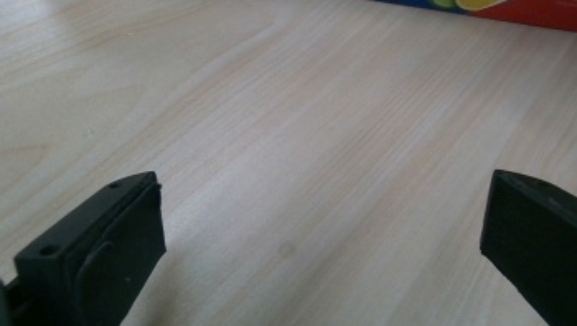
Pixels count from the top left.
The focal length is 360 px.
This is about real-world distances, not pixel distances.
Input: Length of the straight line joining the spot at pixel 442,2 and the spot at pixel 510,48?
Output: 4.9cm
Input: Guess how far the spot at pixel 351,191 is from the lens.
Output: 14.5cm
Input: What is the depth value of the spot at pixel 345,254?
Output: 13.3cm
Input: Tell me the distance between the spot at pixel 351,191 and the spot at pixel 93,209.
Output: 9.8cm
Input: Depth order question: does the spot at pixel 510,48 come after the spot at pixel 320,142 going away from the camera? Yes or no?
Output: yes
